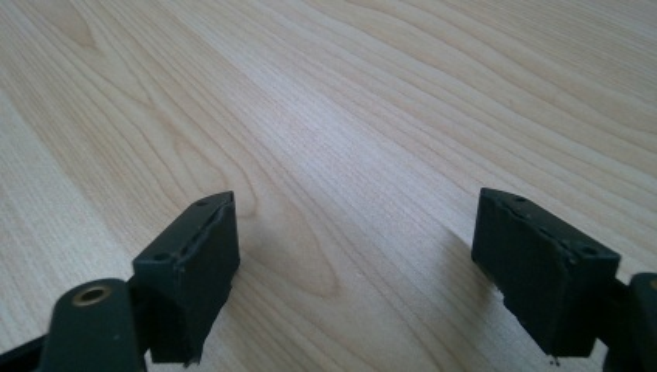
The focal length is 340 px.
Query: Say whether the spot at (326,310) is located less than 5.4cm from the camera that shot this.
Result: No
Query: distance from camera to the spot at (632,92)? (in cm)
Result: Close to 14cm.
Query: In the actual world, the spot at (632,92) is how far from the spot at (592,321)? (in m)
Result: I'd say 0.12m.
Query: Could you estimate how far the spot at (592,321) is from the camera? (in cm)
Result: Roughly 6cm from the viewpoint.
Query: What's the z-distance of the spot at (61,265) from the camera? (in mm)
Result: About 103mm.
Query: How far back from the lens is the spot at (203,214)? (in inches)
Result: Somewhere near 3in.
